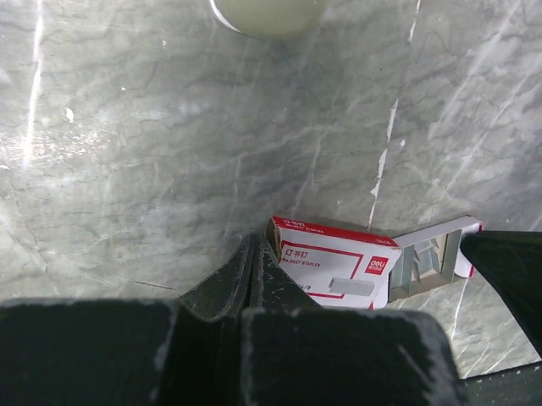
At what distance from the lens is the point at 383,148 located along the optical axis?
14.8 centimetres

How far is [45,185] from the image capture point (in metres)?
0.119

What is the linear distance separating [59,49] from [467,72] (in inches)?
6.18

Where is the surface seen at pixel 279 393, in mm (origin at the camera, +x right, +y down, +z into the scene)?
(1, 17, 29)

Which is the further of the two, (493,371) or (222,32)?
(493,371)

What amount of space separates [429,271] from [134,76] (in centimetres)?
17.9

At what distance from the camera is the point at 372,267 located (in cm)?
16.2

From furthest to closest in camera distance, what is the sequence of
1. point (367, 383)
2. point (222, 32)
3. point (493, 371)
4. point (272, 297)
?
1. point (493, 371)
2. point (222, 32)
3. point (272, 297)
4. point (367, 383)

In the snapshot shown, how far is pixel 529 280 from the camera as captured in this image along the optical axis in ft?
0.493

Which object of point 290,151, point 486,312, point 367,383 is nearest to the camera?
point 367,383

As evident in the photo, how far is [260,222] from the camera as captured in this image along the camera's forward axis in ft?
0.490

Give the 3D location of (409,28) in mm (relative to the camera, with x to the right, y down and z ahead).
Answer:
(54, -69, 127)

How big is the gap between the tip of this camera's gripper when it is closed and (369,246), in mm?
53

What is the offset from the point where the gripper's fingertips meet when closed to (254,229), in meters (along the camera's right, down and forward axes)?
(-0.001, -0.007, 0.001)

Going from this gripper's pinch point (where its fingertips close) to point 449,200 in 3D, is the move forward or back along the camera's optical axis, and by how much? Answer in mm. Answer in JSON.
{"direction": "forward", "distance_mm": 23}

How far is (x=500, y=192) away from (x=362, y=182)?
0.288 feet

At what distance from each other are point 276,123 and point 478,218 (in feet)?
0.435

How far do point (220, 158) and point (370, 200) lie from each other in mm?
75

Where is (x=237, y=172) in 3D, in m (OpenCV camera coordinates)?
(-0.013, -0.013, 0.136)

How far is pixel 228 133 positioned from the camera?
0.128 metres

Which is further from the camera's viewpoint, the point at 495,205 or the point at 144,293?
the point at 495,205

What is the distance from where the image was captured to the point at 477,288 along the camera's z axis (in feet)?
0.702

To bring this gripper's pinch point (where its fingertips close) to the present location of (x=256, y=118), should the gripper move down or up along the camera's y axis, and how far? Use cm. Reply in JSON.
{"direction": "up", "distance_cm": 5.1}

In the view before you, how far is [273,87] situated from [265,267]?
0.067m

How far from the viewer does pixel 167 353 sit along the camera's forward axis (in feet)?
0.113

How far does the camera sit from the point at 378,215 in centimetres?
16.5

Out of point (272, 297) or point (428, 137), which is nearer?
point (272, 297)
